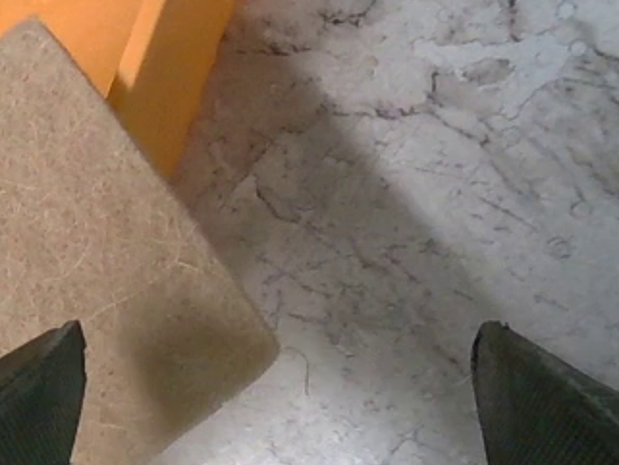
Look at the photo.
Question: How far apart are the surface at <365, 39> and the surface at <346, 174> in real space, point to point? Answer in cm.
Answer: 4.3cm.

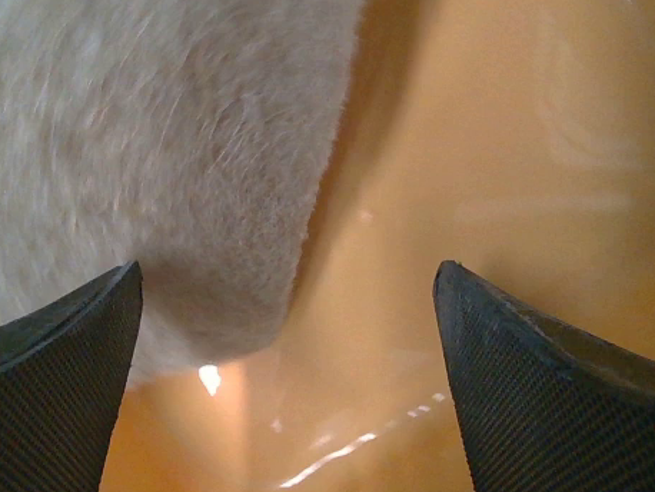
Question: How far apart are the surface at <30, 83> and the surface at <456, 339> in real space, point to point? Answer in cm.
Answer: 11.8cm.

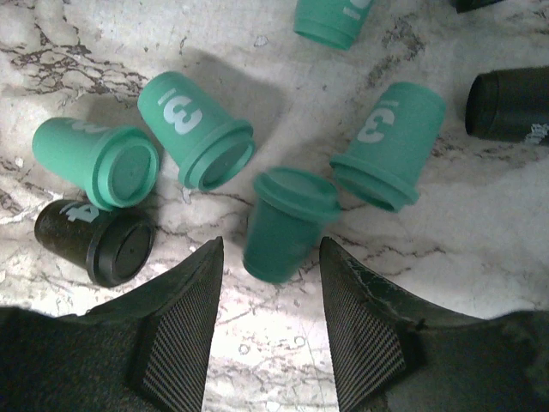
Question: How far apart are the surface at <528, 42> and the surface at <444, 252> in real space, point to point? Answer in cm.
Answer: 9.3cm.

